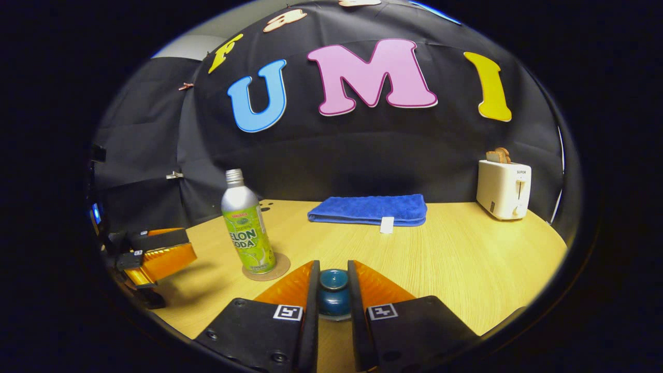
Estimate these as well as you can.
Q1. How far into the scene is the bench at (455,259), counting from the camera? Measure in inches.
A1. About 8.3 inches

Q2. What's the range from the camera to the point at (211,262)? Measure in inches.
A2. About 10.3 inches

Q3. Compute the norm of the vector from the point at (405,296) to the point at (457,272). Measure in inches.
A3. About 7.9 inches

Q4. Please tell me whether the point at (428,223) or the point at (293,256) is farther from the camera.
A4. The point at (428,223)

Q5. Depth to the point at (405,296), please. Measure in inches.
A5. About 3.0 inches

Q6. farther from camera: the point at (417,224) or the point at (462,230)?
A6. The point at (417,224)

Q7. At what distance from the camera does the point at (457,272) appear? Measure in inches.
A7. About 7.0 inches

